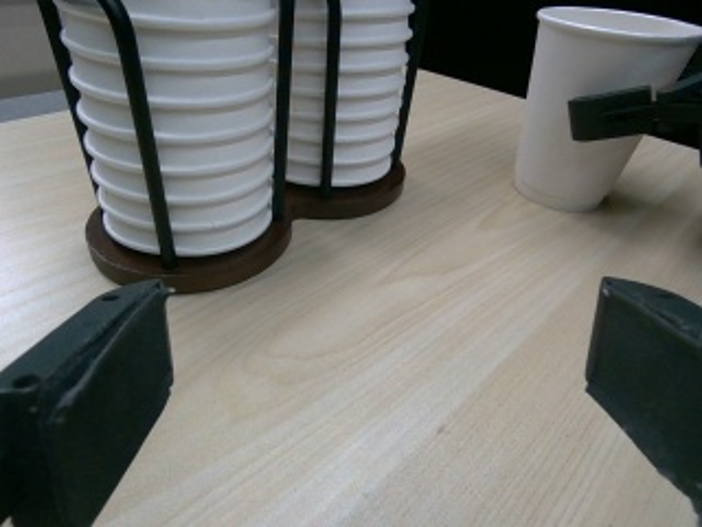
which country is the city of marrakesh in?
marrakesh is in morocco.
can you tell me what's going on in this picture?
a gripper's dark jaws are open over a light wooden table, with white paper cups in a black wire holder on the left and another dark gripper by a cup on the right.
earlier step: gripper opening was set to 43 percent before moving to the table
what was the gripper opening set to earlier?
the gripper opening was set to 43 percent.
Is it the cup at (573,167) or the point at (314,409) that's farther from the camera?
cup at (573,167)
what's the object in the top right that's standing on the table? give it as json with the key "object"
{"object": "white paper cup"}
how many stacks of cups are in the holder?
two stacks
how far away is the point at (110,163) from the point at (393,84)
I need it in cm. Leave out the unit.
15
